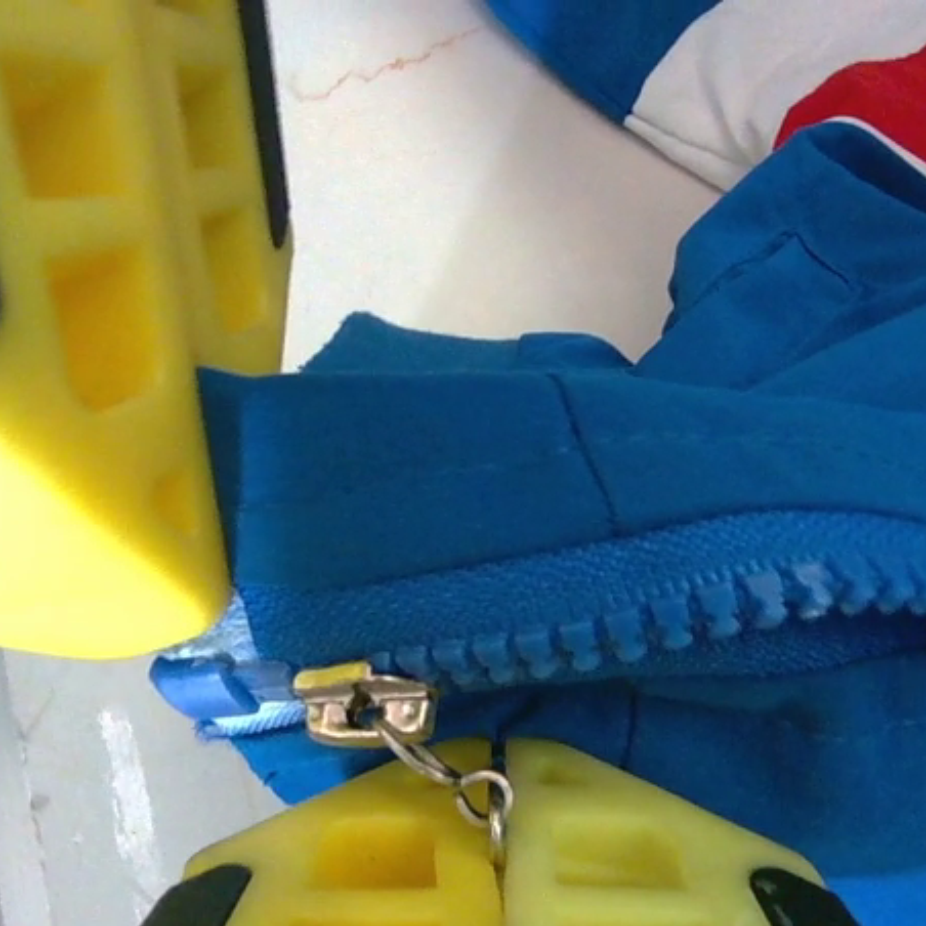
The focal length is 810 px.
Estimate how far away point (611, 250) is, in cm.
28.7
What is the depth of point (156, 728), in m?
0.22
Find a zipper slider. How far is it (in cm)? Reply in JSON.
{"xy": [345, 697], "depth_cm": 7.0}
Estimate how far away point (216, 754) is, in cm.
21.3
